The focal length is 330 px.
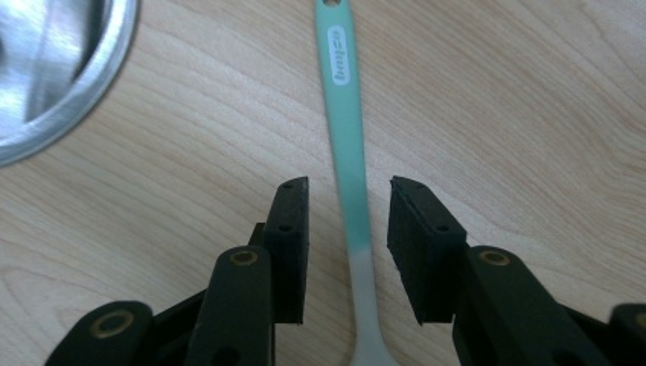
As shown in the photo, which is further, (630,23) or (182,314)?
(630,23)

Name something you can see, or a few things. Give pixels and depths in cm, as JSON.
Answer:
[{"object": "dish", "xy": [54, 69], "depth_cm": 13.2}, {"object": "teal handle", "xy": [346, 115], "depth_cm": 13.0}]

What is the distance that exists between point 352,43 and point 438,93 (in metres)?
0.040

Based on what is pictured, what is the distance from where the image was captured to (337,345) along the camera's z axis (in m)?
0.131

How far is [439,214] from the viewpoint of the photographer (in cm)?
8.0

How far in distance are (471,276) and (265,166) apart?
88 millimetres

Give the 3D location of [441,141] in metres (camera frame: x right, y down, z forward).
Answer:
(0.049, -0.017, 0.135)

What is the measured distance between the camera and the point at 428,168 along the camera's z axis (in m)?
0.134

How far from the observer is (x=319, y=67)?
13.5 cm

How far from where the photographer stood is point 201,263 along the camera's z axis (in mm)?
131

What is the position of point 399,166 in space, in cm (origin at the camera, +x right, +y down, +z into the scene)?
(3.2, -0.7, 13.4)

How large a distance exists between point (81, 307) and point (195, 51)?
0.112 meters

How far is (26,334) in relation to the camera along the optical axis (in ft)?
0.423

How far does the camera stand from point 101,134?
13.3cm

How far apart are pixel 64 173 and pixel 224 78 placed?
0.075m

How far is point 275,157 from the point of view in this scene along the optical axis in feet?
0.438

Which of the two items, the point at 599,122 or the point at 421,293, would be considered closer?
the point at 421,293
